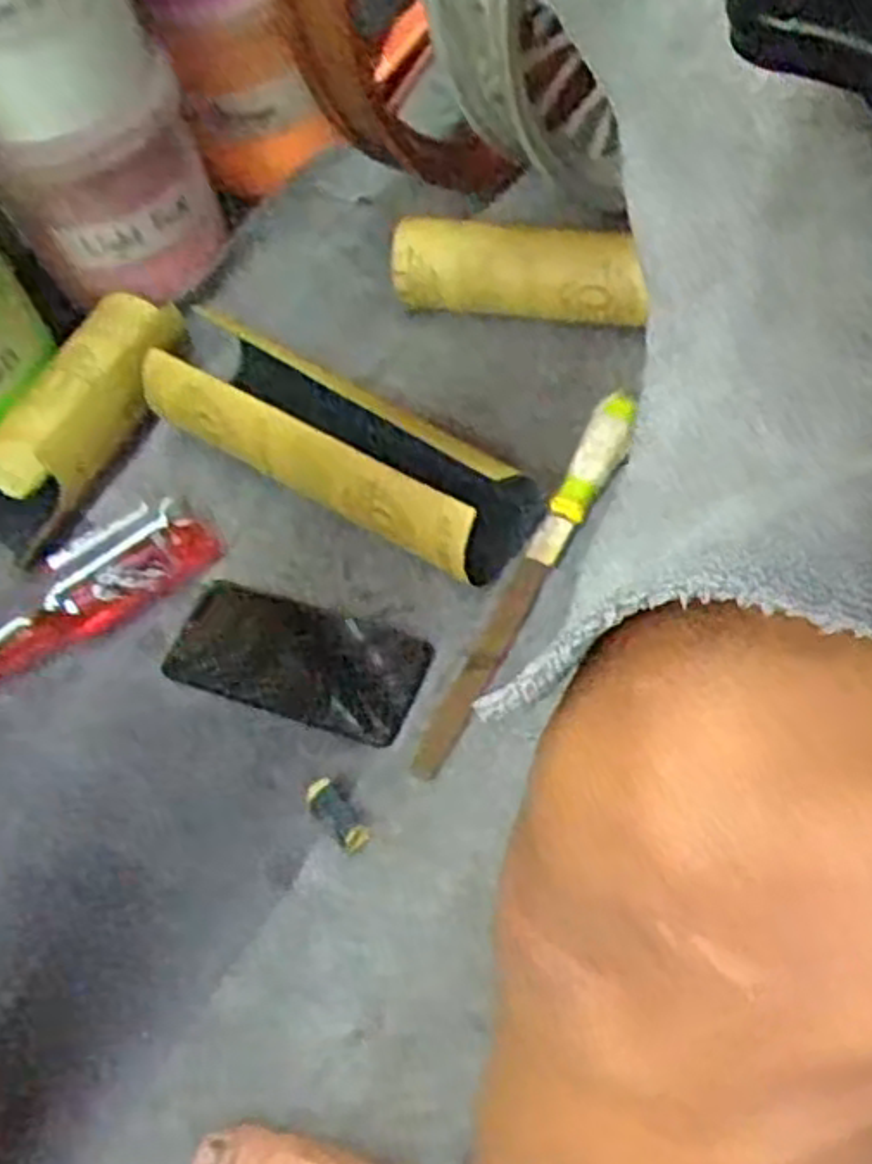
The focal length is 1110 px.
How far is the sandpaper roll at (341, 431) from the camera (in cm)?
75.3
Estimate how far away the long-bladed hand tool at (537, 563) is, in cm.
73.0
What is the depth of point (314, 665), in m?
0.718
